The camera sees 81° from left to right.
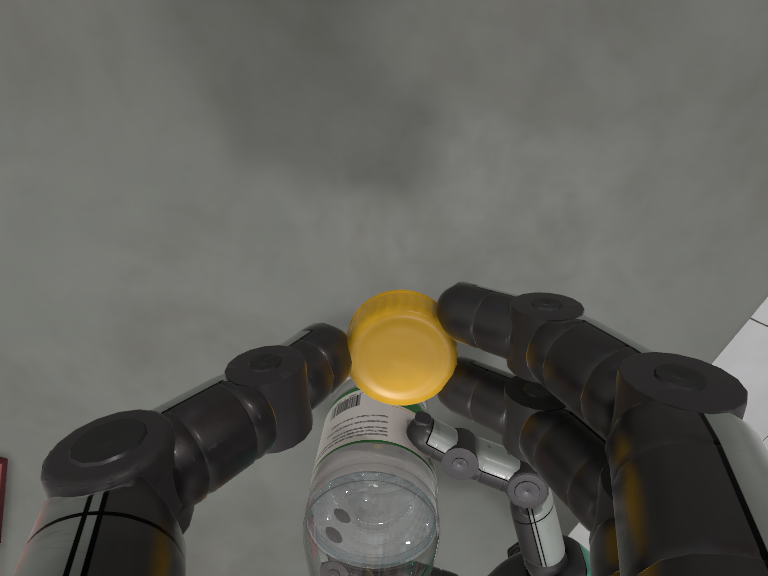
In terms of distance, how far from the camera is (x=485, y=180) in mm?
278

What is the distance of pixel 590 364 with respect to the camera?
0.268 ft

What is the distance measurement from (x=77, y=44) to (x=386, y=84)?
0.591 feet

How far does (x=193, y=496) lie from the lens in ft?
0.272

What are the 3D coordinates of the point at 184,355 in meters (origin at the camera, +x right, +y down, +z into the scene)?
(-0.148, 0.050, 0.331)

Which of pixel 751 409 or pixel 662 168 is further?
pixel 751 409

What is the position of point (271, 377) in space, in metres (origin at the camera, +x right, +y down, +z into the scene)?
(-0.025, 0.020, 0.098)

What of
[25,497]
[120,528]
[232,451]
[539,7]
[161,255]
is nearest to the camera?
[120,528]

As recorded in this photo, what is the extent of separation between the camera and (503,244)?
0.293 metres

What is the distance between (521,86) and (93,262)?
30.0 centimetres

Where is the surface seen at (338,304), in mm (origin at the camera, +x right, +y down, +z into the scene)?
(-32, 12, 312)

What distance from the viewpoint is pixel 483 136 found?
26.9 cm

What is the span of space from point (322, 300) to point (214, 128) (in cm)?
12.8

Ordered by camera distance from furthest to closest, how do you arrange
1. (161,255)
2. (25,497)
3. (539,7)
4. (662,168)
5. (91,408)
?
(25,497), (91,408), (161,255), (662,168), (539,7)

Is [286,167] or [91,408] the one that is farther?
[91,408]

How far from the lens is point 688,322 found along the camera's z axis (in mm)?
308

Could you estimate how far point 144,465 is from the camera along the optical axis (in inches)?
2.90

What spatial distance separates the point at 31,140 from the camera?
0.915 feet

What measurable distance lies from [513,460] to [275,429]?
0.526ft

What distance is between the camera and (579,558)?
22.8 cm

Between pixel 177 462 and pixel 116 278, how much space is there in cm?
27.7

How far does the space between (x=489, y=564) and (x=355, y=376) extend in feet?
1.213

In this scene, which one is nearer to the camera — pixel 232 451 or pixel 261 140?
pixel 232 451
